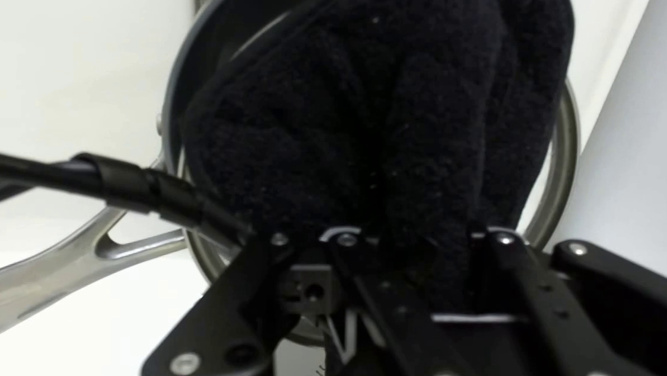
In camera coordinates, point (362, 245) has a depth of 13 cm.
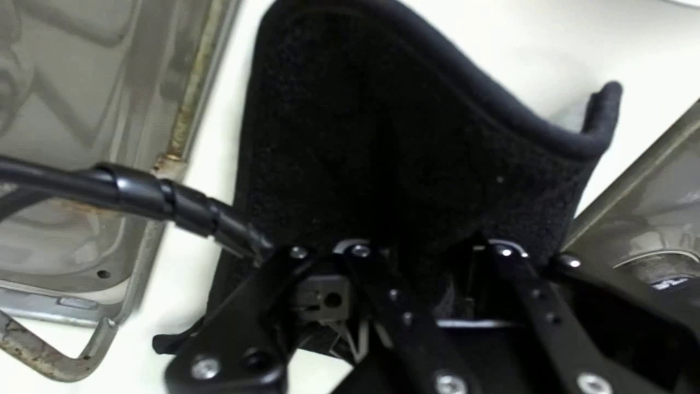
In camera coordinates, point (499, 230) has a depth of 15 cm.
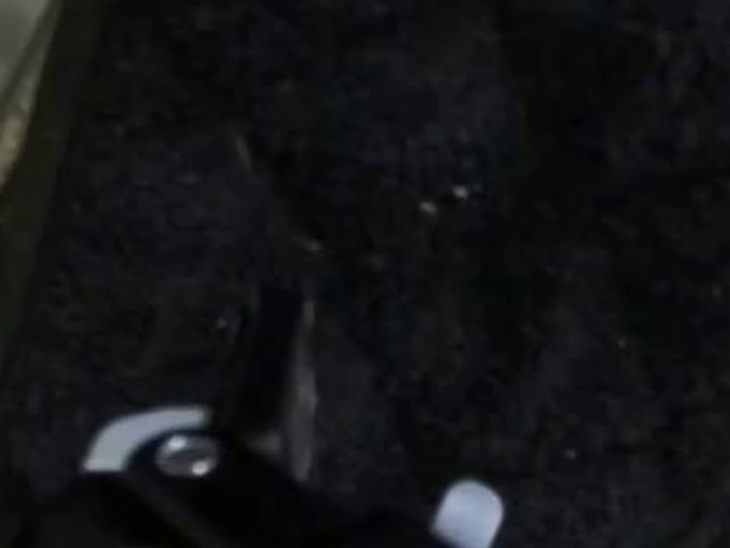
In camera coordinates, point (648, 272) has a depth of 17 cm.
